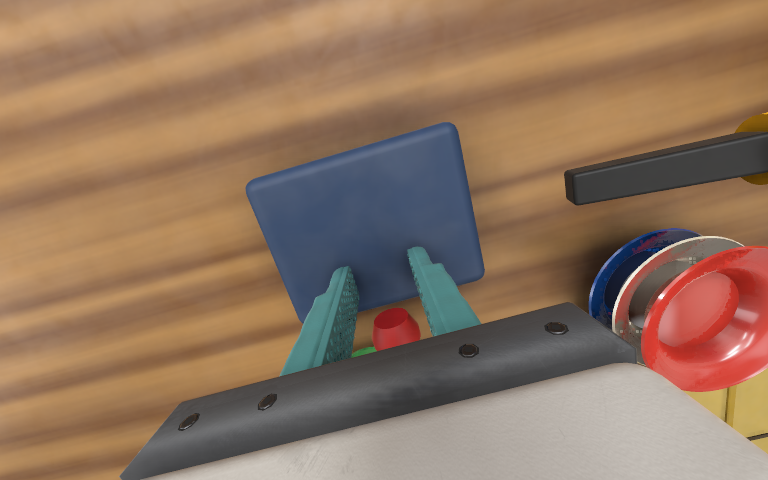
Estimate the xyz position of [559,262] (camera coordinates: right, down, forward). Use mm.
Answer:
(156, 20, 240)

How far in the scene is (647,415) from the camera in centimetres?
4.0

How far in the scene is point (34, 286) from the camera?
233 mm

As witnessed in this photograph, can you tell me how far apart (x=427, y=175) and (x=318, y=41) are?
0.410ft

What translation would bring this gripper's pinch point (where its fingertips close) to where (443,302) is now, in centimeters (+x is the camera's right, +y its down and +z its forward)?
(2.4, 0.2, -7.9)

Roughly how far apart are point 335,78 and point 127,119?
0.157 metres

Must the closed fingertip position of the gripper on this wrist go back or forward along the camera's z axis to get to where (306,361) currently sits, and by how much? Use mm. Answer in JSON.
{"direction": "back", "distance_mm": 90}

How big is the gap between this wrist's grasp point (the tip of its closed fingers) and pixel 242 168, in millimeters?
137

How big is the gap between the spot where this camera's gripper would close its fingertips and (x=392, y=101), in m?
0.127

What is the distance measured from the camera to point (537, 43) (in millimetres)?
194

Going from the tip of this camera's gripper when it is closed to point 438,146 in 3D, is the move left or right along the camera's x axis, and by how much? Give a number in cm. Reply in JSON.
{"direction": "right", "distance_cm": 3.4}

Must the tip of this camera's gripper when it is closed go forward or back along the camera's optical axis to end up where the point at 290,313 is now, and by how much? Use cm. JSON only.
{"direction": "forward", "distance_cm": 6.2}

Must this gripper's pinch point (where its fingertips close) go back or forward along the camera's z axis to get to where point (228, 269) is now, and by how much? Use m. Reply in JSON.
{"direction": "forward", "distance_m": 0.049}

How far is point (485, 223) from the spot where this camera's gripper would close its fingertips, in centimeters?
10.4

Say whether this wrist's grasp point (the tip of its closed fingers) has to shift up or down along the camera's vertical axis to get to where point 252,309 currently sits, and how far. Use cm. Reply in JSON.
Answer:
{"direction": "down", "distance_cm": 4.0}

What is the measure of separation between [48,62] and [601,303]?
458 mm

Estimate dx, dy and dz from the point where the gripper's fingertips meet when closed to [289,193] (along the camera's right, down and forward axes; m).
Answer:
(-0.058, -0.052, -0.016)

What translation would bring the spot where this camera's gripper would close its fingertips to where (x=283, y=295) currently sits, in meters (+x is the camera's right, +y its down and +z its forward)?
(-0.089, 0.027, 0.057)

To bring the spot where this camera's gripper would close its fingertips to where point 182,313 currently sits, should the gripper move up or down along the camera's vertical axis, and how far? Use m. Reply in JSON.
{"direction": "down", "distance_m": 0.044}

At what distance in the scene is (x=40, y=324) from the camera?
0.797 ft
